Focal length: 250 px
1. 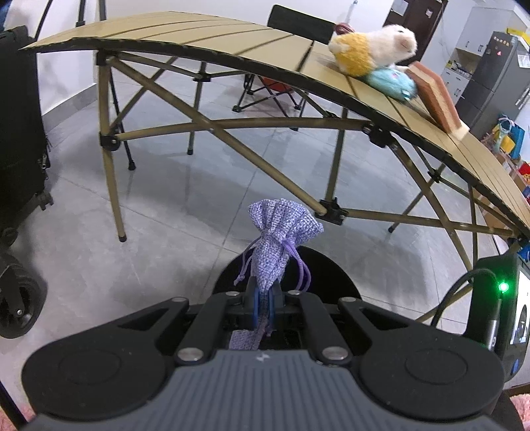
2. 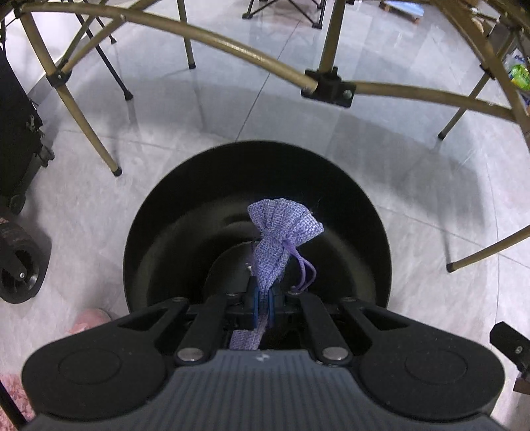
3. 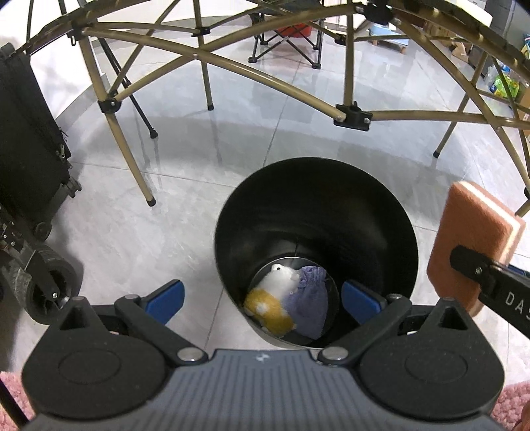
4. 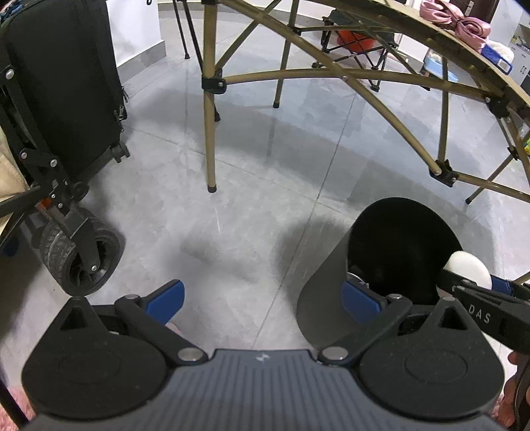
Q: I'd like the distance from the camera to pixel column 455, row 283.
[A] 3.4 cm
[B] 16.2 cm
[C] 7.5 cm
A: [B]
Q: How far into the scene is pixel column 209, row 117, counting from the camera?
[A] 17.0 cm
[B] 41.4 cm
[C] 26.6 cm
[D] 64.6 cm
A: [B]
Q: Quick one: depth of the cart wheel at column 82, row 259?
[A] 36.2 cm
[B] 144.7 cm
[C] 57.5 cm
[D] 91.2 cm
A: [A]
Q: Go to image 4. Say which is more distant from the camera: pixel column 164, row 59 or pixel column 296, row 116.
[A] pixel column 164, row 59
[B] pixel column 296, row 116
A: [A]
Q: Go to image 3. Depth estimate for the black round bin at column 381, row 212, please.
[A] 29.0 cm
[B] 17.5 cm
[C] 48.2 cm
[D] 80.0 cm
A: [A]
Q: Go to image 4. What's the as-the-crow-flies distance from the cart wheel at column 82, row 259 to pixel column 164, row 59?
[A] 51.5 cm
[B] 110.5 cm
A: [B]
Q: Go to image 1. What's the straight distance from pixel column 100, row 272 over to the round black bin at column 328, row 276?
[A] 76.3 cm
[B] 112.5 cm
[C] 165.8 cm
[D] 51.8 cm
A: [D]
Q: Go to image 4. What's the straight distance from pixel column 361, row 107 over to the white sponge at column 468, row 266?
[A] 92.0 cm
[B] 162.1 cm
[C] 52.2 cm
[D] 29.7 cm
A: [A]
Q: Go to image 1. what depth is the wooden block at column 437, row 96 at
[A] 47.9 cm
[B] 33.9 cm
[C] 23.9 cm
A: [C]
